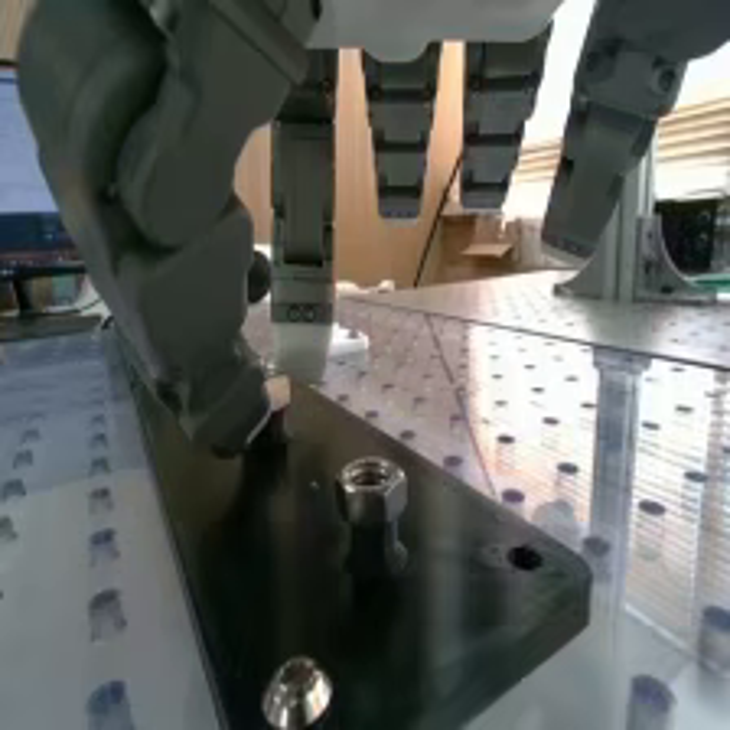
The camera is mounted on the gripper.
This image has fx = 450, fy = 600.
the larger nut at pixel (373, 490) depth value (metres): 0.083
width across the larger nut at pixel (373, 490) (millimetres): 13
